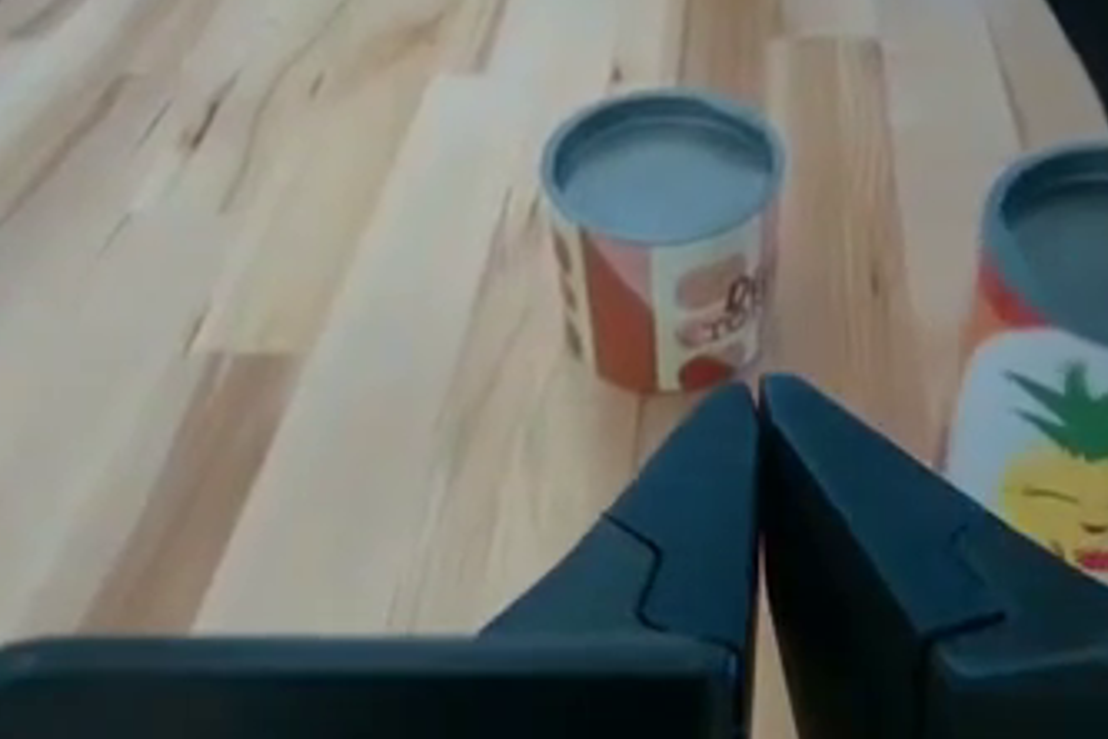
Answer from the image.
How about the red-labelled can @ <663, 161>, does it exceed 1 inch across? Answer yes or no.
yes
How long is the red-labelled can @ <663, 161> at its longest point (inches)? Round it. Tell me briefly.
around 3 inches
